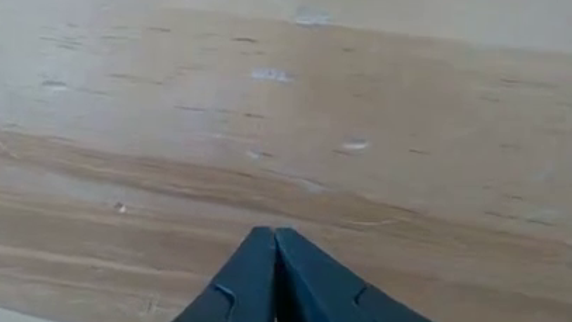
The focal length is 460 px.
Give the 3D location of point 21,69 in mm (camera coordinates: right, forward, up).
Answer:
(-57, 93, 20)

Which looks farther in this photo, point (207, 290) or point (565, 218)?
point (565, 218)

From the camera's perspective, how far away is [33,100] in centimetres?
9.5

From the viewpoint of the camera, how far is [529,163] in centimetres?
9.5

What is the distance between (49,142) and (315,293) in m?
0.066

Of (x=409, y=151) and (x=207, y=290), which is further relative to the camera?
(x=409, y=151)

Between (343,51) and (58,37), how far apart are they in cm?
5.9

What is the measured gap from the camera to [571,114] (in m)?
0.093

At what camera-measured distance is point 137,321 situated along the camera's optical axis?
0.106 metres

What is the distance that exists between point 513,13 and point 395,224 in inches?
1.79

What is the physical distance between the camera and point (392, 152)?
0.313 ft

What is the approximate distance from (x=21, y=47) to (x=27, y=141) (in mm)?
21

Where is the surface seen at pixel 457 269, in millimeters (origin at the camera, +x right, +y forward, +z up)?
(36, 100, -23)

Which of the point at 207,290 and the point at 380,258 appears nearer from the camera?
the point at 207,290

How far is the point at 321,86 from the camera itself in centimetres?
9.3

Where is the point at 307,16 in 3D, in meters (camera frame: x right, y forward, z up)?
(0.004, 0.090, 0.028)

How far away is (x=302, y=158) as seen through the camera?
3.78 inches

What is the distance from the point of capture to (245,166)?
97 millimetres

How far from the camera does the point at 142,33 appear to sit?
3.59 inches

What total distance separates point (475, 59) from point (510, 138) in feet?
0.056
